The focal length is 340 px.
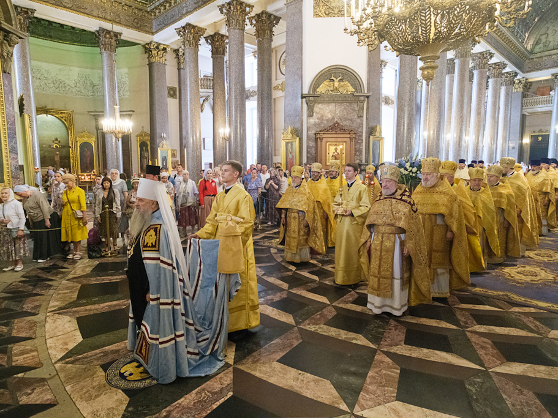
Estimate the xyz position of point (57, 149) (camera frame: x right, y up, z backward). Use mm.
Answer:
(-12345, 3314, -18508)

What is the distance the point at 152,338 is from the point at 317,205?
497cm

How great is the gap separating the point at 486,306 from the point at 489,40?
2175cm

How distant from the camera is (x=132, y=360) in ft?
10.8

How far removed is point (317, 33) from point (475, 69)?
14.7 m

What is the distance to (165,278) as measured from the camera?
2760 mm

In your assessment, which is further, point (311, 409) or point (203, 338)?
point (203, 338)

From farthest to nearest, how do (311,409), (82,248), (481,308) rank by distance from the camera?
(82,248)
(481,308)
(311,409)

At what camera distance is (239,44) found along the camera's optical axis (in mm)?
13004

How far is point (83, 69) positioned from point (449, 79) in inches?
839

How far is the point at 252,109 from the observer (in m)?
24.3

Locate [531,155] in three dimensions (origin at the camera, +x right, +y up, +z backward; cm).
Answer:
(2124, 450, -2959)

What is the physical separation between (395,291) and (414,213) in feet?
3.31

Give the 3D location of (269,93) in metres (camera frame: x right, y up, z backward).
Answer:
(-0.40, 4.82, -14.25)

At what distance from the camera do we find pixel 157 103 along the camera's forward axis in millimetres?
17619

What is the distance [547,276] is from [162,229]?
6695mm

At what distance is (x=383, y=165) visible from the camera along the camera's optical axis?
4.45m

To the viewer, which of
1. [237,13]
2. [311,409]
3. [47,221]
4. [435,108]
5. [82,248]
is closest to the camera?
[311,409]

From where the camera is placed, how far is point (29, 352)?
134 inches

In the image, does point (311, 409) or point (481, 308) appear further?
point (481, 308)

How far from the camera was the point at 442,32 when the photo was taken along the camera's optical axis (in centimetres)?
482

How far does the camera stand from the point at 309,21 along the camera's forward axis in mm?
12804

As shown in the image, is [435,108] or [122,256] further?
[435,108]
